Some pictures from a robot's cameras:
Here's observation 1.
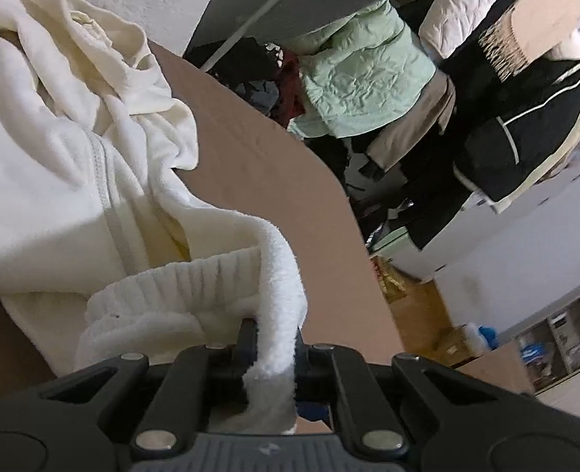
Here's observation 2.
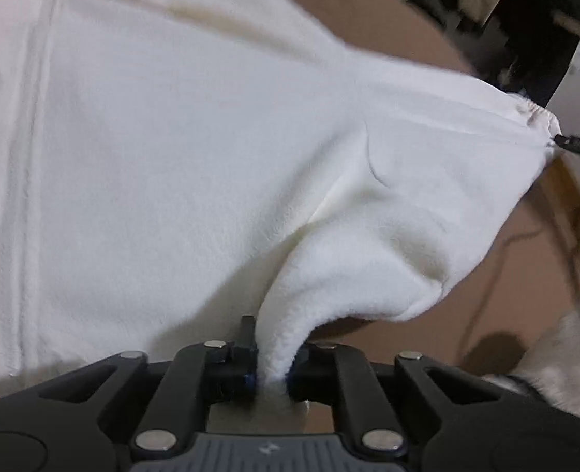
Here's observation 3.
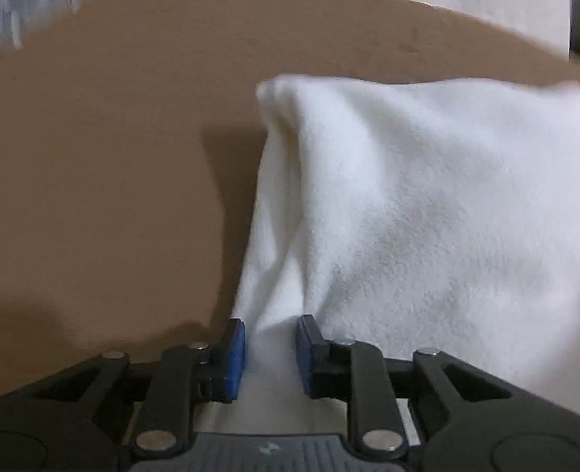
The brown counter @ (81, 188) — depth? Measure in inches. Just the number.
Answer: 10.1
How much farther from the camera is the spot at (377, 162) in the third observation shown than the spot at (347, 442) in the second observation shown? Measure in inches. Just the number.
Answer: 4.6
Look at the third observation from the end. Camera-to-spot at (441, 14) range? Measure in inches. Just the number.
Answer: 25.5
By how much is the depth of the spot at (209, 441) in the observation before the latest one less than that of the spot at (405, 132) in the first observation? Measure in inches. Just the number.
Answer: 46.3
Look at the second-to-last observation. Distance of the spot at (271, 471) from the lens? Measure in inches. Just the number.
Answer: 2.2
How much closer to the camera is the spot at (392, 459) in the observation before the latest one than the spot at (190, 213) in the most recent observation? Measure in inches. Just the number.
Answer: 7.4
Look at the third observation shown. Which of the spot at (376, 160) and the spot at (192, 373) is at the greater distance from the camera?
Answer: spot at (376, 160)
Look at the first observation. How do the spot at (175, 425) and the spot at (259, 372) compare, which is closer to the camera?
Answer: spot at (175, 425)
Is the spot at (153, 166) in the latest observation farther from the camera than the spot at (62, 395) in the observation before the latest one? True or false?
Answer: true
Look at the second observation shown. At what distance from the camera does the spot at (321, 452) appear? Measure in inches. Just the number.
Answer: 2.4
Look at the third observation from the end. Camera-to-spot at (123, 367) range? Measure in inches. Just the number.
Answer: 3.4
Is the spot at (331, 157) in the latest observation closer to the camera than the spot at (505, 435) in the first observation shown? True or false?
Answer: false
